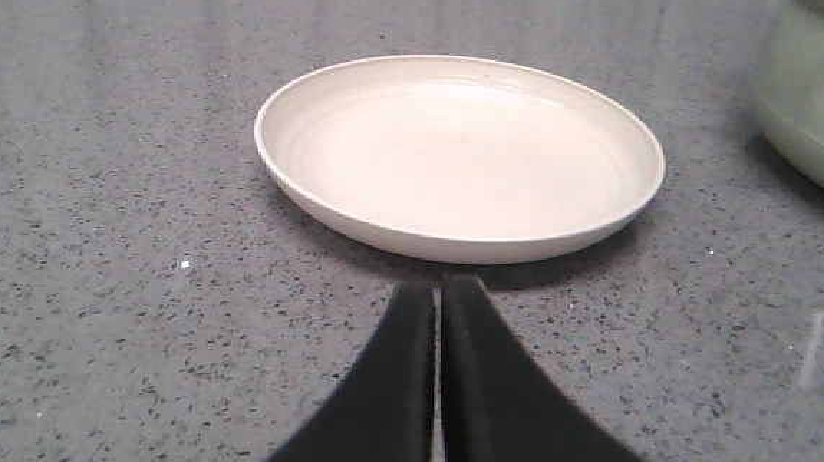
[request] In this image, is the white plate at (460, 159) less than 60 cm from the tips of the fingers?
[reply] yes
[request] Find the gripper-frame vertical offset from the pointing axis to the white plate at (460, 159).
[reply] 6.8 cm down
